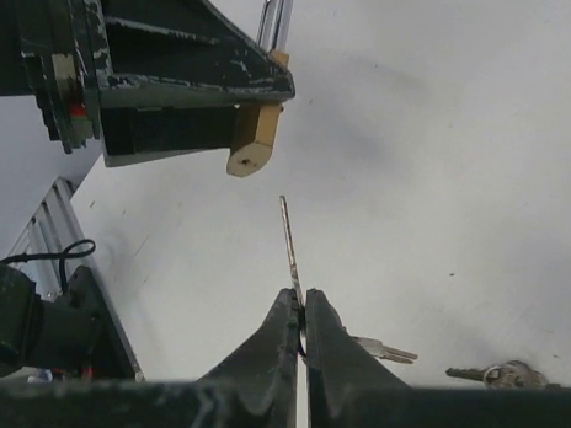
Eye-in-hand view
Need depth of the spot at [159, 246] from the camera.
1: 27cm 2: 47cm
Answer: 2
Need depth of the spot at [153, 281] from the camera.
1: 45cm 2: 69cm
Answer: 1
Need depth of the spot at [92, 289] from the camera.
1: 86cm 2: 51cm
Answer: 2
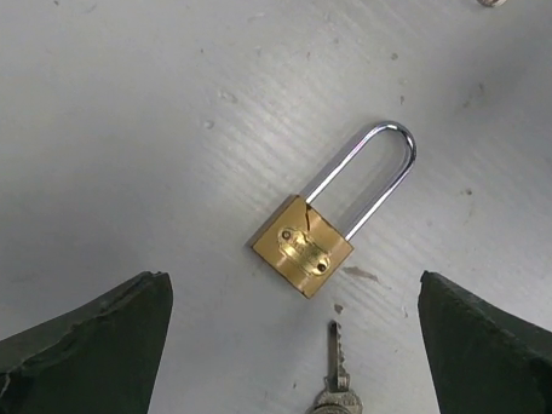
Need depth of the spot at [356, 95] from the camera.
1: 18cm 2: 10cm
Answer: 1
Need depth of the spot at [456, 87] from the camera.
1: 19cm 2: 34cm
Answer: 1
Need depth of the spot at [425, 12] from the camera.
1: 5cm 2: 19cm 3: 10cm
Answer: 2
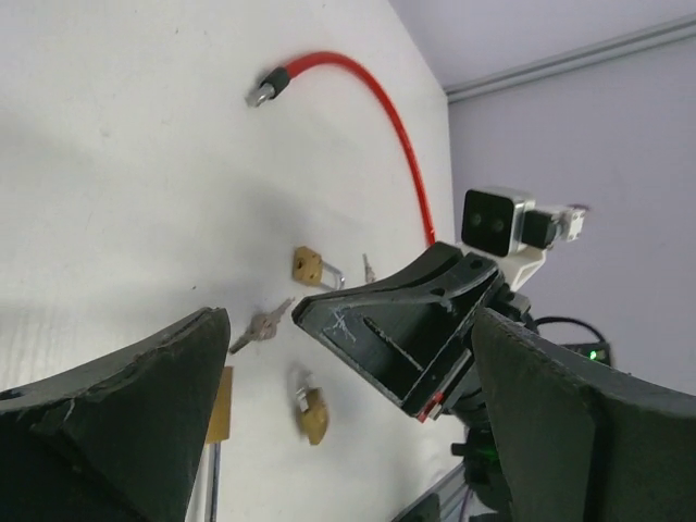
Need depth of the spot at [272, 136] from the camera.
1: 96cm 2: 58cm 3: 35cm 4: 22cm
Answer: 3
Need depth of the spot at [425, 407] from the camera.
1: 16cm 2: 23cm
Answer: 2
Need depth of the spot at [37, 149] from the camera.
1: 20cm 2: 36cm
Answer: 1
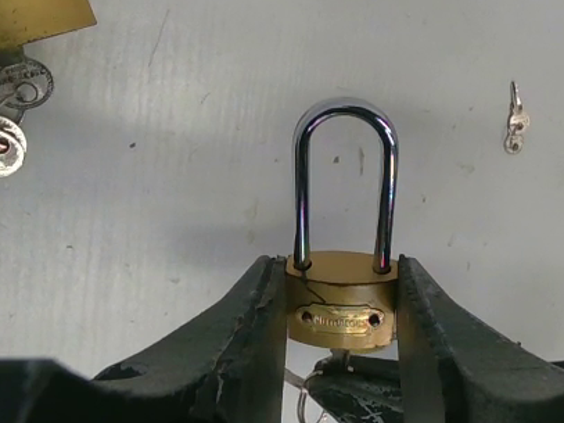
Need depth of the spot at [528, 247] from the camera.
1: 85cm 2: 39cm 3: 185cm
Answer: 2
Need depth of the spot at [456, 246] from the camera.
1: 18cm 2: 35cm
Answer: 2
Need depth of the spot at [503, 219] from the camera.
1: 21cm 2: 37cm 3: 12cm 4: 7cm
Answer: 2
